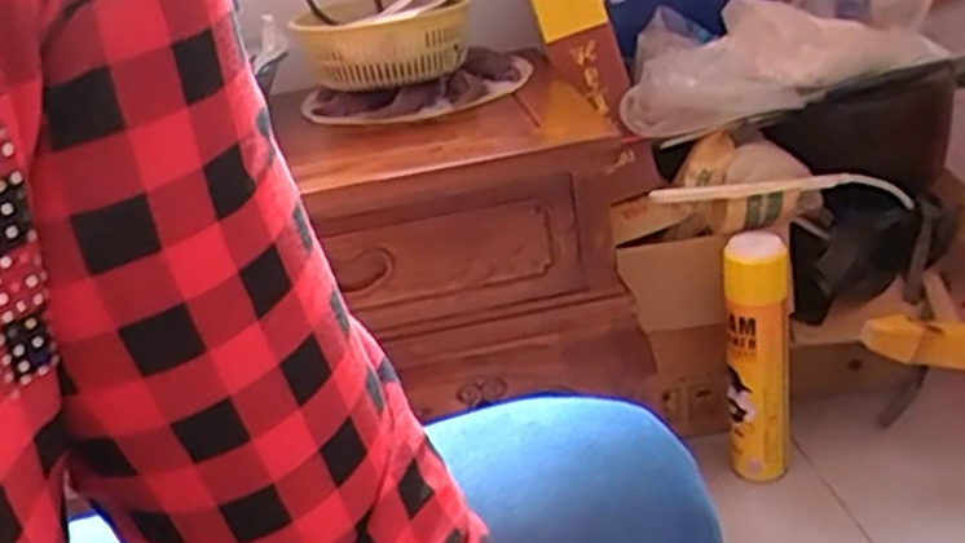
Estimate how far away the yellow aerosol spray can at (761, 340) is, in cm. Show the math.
Endpoints: (756, 230), (756, 481)
Real span ≈ 28.1 cm
Span in pixels = 481 - 230 = 251 px
Focal length ≈ 940 px
Depth = focal length · real span / span in pixels = 940 · 28.1 / 251 = 105.2 cm
